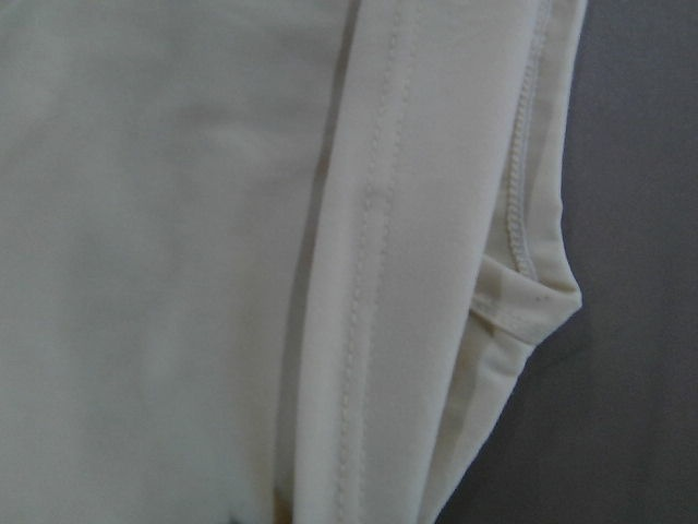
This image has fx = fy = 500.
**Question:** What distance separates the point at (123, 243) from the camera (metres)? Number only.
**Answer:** 0.144

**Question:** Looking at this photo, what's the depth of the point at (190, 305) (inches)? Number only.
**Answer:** 5.6

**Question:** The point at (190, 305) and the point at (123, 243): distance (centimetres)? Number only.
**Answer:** 2.6

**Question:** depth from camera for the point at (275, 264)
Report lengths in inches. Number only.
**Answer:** 5.7

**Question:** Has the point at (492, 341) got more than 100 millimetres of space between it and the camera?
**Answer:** yep

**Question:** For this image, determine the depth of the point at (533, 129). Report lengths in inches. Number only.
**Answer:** 6.3

